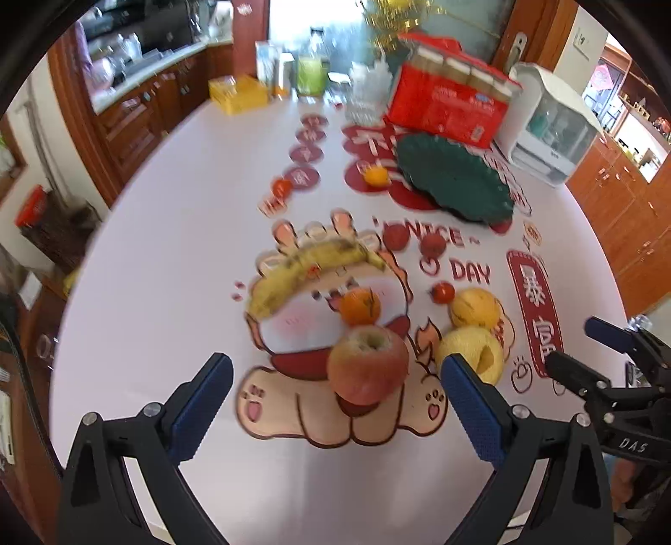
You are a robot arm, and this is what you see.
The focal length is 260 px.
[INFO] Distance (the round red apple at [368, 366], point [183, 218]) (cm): 29.1
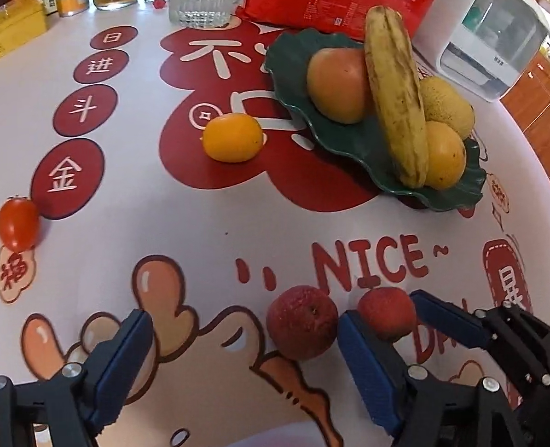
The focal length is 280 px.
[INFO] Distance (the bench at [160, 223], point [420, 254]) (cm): 17.4
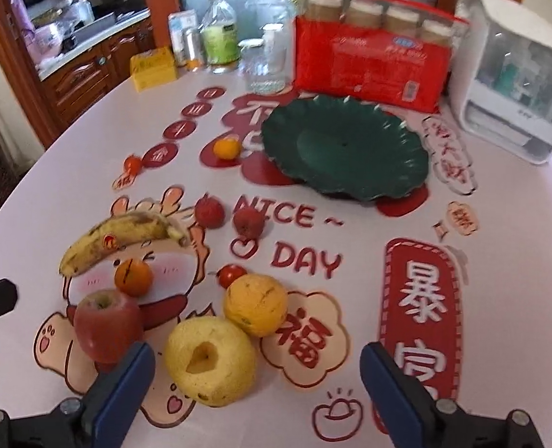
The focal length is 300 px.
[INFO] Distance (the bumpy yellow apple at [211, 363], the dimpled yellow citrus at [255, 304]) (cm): 5.5
